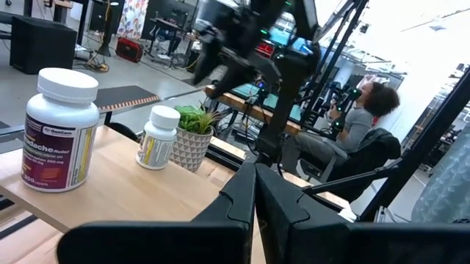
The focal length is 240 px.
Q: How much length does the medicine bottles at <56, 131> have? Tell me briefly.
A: 0.137 meters, roughly.
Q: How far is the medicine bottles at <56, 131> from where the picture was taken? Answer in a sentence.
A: It's about 0.237 meters away.
